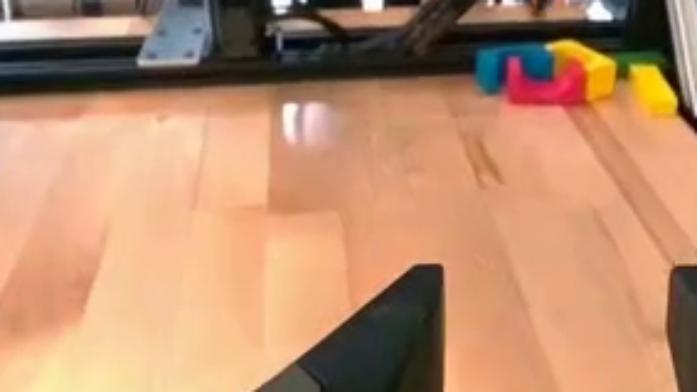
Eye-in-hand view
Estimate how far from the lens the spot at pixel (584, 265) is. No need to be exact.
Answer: 46 cm
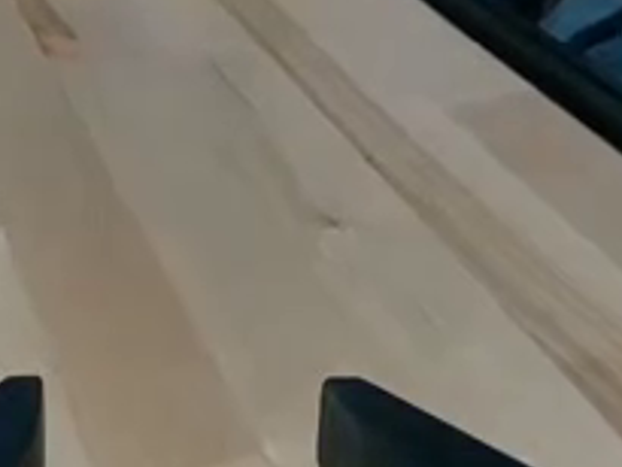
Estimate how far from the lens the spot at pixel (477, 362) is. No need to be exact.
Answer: 31 cm
